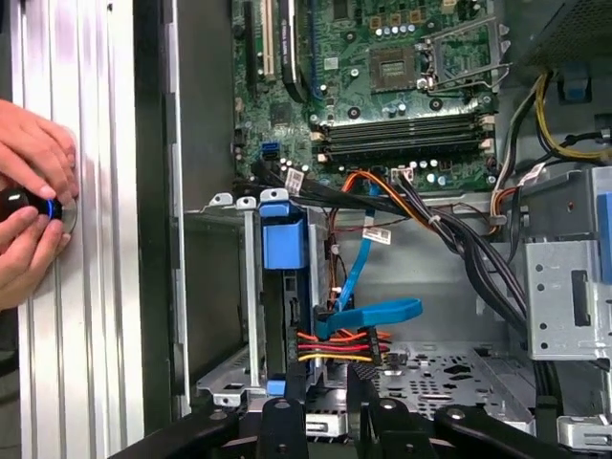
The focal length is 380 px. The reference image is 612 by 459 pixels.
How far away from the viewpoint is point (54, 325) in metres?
0.444

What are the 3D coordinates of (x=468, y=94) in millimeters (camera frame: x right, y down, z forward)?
(147, -127, 338)

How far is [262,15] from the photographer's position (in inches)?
15.01

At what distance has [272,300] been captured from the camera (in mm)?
233

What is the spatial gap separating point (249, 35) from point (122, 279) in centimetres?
29.6

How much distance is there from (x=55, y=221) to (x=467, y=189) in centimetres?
43.0

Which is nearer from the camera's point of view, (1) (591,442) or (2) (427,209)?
(1) (591,442)

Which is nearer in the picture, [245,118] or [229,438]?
[229,438]

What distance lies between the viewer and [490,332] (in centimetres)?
35.0

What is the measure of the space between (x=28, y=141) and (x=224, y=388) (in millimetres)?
364

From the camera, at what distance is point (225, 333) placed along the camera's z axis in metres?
0.334

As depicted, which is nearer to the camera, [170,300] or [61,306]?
[170,300]

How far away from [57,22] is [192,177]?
1.180 feet

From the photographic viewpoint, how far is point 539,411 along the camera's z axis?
0.620 feet

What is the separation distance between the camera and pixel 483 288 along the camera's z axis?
0.239 m

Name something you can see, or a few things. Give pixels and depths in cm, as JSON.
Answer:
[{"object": "disk", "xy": [282, 241], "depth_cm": 22.8}]

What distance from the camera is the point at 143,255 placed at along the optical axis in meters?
0.226

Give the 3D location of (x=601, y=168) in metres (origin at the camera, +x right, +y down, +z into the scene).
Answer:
(0.153, -0.034, 0.193)
